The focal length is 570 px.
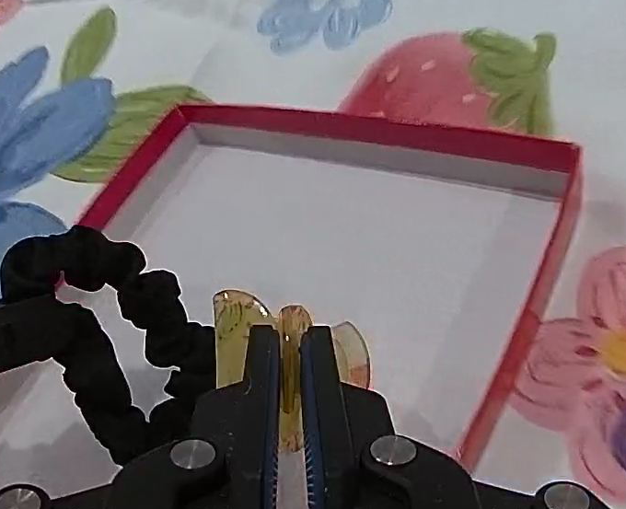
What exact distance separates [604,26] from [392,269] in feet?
0.469

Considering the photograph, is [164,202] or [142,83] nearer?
[164,202]

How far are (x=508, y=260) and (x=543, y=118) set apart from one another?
0.062 meters

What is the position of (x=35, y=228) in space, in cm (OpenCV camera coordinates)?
(-15.6, -1.2, 29.3)

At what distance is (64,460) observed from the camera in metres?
0.211

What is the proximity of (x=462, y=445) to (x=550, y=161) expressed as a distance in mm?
102

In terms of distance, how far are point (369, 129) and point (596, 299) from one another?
112mm

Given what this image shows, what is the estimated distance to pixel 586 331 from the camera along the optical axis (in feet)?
0.545

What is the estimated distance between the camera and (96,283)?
0.174 metres

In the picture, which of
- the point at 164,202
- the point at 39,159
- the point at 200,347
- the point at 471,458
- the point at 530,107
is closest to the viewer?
the point at 471,458

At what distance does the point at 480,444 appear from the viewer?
0.153 meters

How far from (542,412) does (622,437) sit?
1.06 inches

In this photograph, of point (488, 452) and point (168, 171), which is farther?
point (168, 171)

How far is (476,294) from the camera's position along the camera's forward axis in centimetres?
18.8

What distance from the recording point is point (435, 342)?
0.608ft

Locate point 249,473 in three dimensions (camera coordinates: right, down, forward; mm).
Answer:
(-9, 33, 81)

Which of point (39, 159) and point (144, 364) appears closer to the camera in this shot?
point (144, 364)

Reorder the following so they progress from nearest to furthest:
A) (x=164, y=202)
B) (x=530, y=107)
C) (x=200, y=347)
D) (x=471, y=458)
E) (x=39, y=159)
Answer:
(x=471, y=458), (x=200, y=347), (x=530, y=107), (x=164, y=202), (x=39, y=159)

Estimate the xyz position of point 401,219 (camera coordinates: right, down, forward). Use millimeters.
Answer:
(34, -13, 217)

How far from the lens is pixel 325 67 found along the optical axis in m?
0.286

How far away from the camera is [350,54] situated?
0.921 feet

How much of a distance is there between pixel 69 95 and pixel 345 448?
1.126ft

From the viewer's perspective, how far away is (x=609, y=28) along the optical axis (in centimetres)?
20.9
